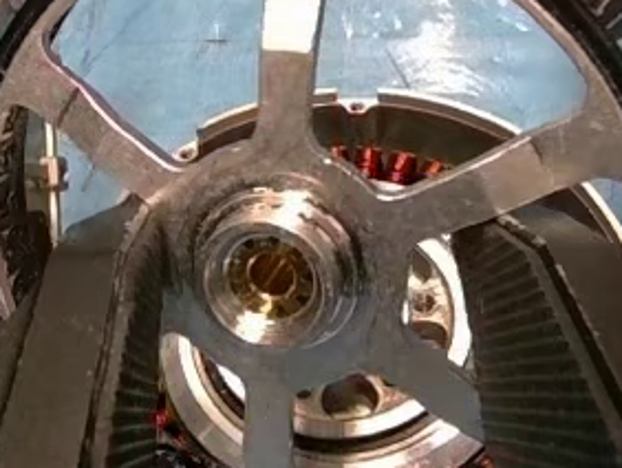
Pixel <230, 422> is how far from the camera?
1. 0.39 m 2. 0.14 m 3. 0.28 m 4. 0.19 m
2

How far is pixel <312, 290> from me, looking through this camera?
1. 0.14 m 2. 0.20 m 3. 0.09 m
3

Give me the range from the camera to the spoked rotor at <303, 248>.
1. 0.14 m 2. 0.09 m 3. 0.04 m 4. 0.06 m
2

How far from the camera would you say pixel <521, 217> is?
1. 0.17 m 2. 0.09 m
2

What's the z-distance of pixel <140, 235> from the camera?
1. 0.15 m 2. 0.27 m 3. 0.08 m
3

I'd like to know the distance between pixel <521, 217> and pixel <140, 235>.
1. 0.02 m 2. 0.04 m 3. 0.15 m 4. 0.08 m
2

